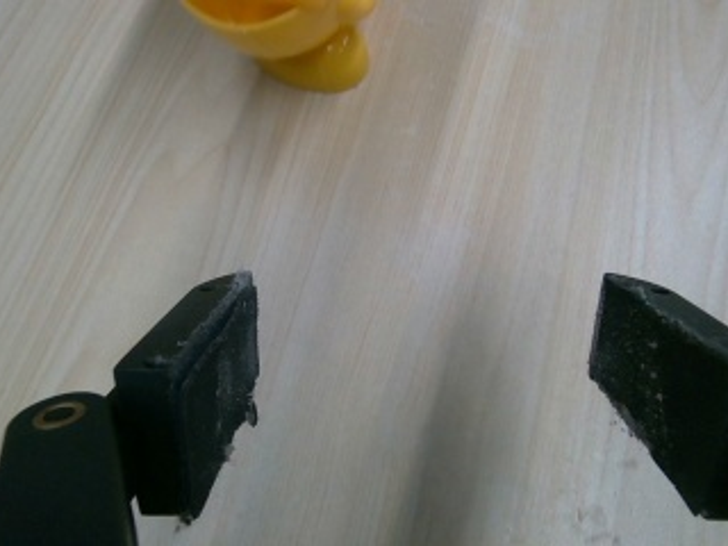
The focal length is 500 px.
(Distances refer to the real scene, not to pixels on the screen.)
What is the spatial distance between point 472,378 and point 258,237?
89 millimetres

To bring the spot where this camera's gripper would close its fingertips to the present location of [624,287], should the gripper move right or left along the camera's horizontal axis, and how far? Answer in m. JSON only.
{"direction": "right", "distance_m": 0.034}

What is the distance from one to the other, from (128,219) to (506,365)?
0.147 metres

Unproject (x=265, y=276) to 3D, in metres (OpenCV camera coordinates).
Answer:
(-0.035, 0.001, 0.176)

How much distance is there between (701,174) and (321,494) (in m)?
0.167

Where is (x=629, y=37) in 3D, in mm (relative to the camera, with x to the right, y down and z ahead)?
(101, -90, 184)

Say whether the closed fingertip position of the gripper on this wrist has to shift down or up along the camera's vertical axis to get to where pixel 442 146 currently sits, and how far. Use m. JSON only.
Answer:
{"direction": "up", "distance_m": 0.054}

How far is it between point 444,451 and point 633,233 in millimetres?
96

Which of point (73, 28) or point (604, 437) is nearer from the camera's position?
point (604, 437)

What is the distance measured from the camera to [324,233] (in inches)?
6.99

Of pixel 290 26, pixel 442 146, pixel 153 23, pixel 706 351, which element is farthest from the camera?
pixel 153 23

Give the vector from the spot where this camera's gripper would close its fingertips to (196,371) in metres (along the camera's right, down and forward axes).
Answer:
(-0.038, 0.007, -0.041)

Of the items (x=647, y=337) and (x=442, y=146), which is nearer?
(x=647, y=337)

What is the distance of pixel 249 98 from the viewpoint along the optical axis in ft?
0.647

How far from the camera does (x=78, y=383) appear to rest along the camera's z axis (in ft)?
0.570

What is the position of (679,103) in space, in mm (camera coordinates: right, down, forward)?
(115, -62, 174)

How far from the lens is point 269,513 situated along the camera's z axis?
155 mm

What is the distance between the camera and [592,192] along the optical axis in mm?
169

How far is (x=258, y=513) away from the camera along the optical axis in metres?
0.155

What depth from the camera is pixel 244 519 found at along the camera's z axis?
155mm

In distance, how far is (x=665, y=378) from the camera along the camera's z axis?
0.078 m

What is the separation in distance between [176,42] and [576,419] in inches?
8.33

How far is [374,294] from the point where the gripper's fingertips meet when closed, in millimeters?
57

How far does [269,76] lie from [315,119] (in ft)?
0.092

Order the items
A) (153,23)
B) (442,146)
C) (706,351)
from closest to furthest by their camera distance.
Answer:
(706,351) < (442,146) < (153,23)

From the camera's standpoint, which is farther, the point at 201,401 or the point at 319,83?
the point at 319,83

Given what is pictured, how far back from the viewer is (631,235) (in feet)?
0.535
